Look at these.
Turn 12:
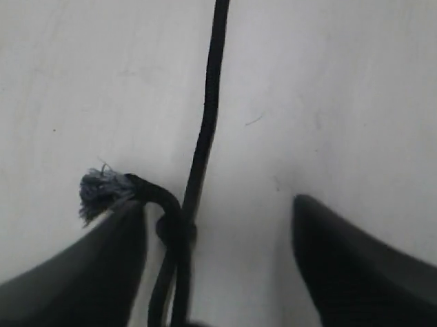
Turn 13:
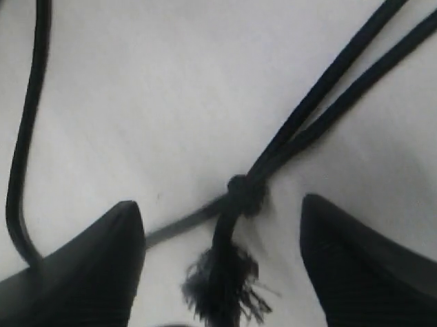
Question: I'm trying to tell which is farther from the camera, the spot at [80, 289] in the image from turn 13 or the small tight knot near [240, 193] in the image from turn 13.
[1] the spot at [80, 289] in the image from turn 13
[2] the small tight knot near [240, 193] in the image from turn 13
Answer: [2] the small tight knot near [240, 193] in the image from turn 13

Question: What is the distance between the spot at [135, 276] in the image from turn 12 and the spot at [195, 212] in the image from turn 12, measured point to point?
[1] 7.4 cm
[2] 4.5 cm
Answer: [1] 7.4 cm

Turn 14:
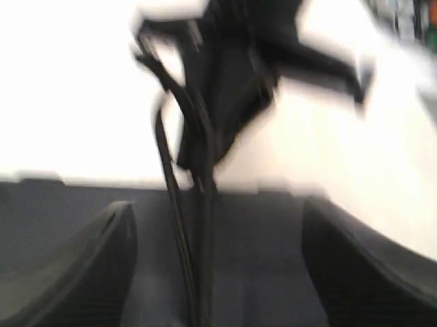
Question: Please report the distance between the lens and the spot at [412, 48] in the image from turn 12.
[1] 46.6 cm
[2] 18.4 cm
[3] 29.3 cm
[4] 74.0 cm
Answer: [2] 18.4 cm

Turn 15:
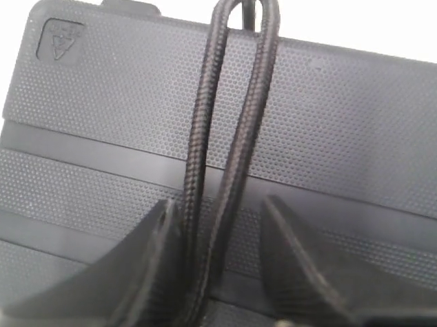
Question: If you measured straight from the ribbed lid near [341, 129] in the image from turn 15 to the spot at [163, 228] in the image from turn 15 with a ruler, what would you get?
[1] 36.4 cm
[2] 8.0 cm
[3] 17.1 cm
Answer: [2] 8.0 cm

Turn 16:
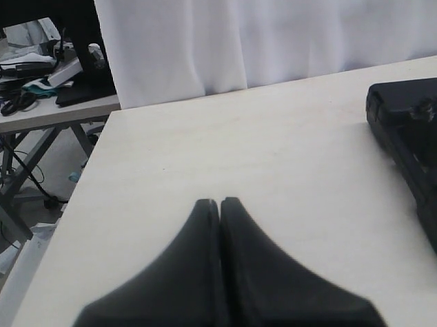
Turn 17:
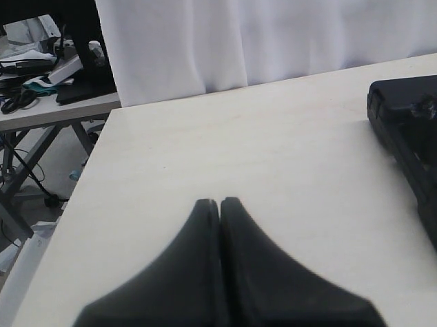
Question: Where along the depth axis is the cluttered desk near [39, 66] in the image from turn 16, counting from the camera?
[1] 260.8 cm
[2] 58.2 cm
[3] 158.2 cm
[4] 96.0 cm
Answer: [4] 96.0 cm

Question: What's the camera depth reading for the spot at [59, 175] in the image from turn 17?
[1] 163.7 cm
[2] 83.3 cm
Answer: [1] 163.7 cm

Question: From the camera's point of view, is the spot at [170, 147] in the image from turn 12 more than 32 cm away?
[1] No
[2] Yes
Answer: [1] No

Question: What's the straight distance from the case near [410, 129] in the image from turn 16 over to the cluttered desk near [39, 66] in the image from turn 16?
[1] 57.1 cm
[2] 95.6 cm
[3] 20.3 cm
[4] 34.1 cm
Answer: [2] 95.6 cm

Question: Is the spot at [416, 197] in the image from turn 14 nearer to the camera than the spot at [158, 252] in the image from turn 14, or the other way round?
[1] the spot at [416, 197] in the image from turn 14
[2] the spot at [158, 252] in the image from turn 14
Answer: [2] the spot at [158, 252] in the image from turn 14

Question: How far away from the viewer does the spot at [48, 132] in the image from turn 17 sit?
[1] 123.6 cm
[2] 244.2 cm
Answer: [1] 123.6 cm

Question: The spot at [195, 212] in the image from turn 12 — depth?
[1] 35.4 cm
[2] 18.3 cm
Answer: [2] 18.3 cm

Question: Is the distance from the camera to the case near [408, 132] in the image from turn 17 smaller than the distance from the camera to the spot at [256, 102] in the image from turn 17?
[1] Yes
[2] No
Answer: [1] Yes

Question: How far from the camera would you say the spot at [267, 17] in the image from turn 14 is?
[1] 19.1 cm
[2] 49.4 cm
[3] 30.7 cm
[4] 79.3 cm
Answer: [1] 19.1 cm

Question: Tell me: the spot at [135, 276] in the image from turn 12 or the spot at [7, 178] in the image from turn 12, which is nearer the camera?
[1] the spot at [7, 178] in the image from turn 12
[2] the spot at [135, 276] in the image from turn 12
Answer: [2] the spot at [135, 276] in the image from turn 12

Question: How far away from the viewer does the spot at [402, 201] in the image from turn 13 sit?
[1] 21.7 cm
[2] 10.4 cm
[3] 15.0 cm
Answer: [3] 15.0 cm

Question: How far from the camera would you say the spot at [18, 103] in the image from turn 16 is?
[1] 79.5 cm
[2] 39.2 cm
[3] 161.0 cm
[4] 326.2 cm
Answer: [1] 79.5 cm

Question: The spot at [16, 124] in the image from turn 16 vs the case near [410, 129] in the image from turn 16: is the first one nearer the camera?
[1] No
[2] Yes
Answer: [1] No

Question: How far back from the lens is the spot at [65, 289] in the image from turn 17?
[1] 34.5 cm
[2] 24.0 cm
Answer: [1] 34.5 cm

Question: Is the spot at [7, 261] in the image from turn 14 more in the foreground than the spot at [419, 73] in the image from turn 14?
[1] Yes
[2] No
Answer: [1] Yes

